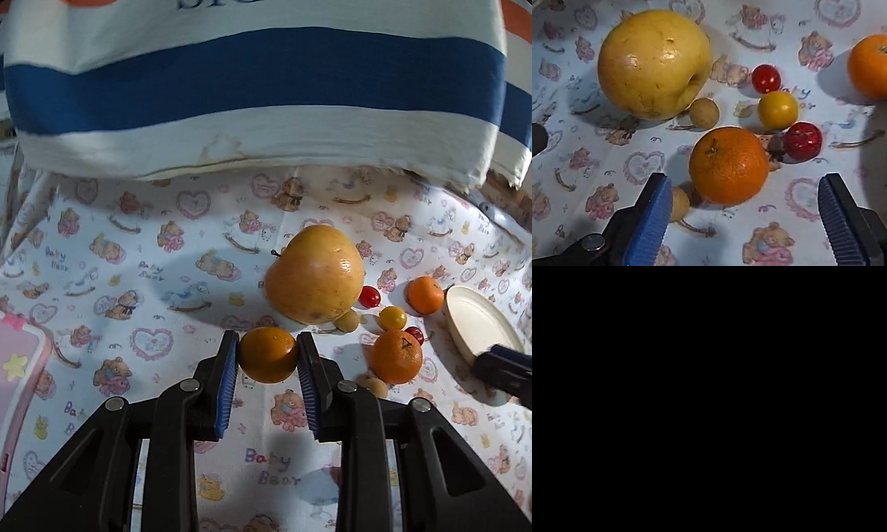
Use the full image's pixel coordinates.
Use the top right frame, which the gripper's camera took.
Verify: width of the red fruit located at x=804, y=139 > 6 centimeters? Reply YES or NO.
NO.

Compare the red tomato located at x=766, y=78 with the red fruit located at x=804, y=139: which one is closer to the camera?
The red fruit.

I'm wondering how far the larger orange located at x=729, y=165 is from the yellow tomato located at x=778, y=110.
Approximately 59 millimeters.

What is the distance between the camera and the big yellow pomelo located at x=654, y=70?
Approximately 215 millimeters.

